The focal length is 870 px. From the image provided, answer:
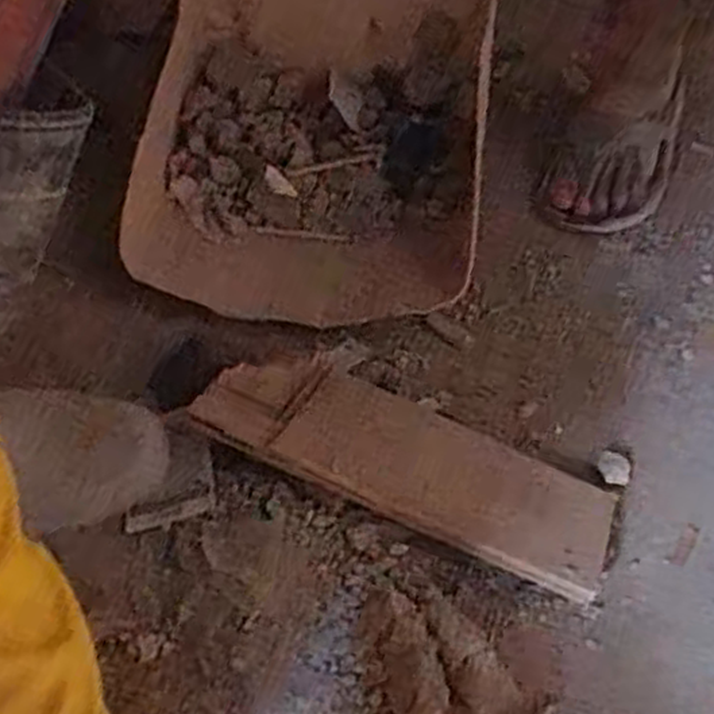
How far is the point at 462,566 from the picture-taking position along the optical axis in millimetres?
552

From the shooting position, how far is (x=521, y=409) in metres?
0.657

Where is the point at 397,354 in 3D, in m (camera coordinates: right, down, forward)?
(0.033, -0.002, 0.692)

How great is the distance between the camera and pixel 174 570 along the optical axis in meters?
0.552

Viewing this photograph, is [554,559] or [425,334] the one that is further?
[425,334]

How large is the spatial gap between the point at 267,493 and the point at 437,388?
0.540ft

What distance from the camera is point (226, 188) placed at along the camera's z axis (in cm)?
79.9

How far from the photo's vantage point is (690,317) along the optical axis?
73.8 cm

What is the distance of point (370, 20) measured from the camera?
83.3cm

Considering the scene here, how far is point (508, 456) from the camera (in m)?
0.611

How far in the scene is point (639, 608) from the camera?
55.2cm

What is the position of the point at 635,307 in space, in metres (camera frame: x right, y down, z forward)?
(0.242, -0.043, 0.745)

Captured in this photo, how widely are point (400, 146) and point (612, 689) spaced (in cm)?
51.3

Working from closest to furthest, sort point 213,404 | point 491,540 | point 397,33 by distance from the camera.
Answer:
point 491,540
point 213,404
point 397,33

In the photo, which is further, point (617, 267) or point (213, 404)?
point (617, 267)

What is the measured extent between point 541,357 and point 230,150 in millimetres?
352

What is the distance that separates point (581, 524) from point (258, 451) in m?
0.217

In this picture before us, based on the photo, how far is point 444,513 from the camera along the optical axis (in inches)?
21.60

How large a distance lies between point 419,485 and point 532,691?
0.141m

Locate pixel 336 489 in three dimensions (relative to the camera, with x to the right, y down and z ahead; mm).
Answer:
(-12, 85, 561)

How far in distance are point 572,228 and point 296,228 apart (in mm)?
259

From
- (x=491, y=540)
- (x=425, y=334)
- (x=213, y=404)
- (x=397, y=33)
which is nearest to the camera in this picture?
(x=491, y=540)

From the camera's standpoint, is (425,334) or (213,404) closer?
(213,404)
